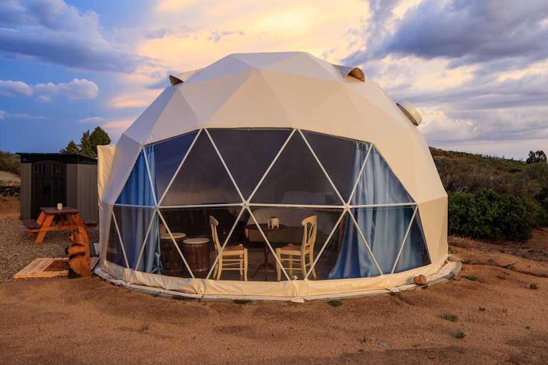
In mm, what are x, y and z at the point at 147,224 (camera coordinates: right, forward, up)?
(-2312, 8042, -767)

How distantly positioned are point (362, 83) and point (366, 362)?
5.93 m

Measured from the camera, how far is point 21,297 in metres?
7.67

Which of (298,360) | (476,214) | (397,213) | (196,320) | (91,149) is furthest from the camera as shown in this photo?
(91,149)

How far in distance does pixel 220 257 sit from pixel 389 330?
3015 millimetres

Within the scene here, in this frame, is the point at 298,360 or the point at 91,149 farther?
the point at 91,149

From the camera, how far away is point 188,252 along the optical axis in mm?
8101

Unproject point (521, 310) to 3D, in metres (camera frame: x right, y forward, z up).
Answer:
(4.04, 7.25, -2.08)

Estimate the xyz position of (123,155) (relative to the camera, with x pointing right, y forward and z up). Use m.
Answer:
(-3.15, 9.09, 0.57)

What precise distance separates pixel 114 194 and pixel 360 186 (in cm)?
484

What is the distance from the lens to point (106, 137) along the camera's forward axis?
2952 centimetres

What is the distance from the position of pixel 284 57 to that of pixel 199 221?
14.3 feet

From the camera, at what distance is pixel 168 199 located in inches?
377

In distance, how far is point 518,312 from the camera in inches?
282

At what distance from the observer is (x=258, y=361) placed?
524 cm

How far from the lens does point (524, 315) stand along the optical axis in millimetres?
7008

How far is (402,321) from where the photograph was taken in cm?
655

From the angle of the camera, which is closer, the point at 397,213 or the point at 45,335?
the point at 45,335

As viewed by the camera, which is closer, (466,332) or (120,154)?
(466,332)

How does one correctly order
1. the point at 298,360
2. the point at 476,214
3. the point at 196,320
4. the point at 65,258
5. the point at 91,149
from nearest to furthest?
the point at 298,360, the point at 196,320, the point at 65,258, the point at 476,214, the point at 91,149

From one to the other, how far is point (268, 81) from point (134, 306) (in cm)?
461

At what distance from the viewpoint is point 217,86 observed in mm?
8506

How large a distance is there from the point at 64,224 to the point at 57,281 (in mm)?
5062
